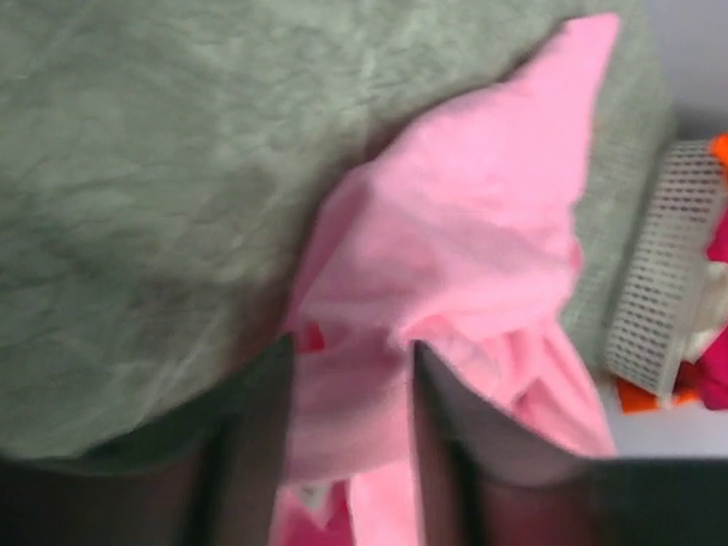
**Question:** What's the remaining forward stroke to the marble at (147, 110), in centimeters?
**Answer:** 4.5

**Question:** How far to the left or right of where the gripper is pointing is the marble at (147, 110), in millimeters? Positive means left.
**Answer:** +54

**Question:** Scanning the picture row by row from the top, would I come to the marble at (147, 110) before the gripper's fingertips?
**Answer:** yes

